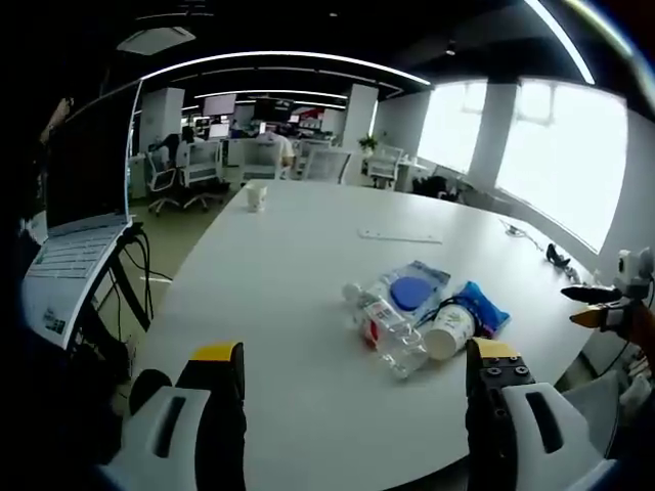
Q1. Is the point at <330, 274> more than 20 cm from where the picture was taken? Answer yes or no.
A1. yes

